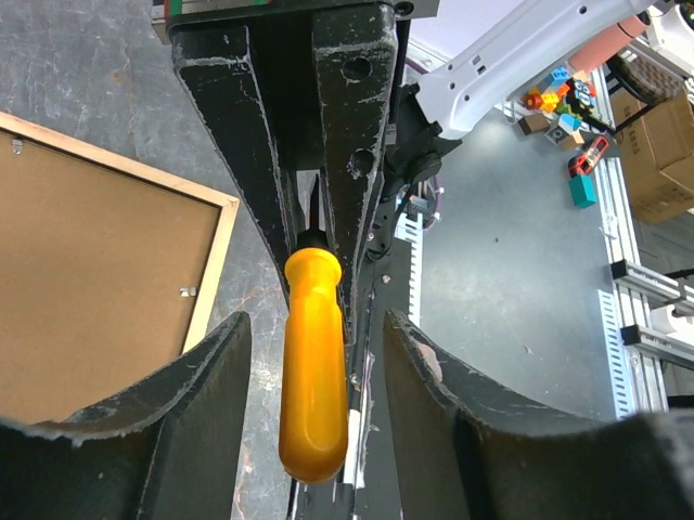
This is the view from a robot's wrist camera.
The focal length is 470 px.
<question>Who's farther from the camera here, point (x=358, y=176) or point (x=692, y=142)? Answer in a sentence.</question>
<answer>Of point (x=358, y=176) and point (x=692, y=142), the one farther from the camera is point (x=692, y=142).</answer>
<question>Could you estimate how much farther point (x=645, y=337) is from the camera than point (x=428, y=258)? Round it. Answer in a sentence.</question>
<answer>The distance from the camera to point (x=645, y=337) exceeds that to point (x=428, y=258) by 13 centimetres.</answer>
<question>Which is nearer in depth, point (x=92, y=169) or point (x=395, y=171)? Answer in a sentence.</question>
<answer>Between point (x=92, y=169) and point (x=395, y=171), the one more in the foreground is point (x=92, y=169).</answer>
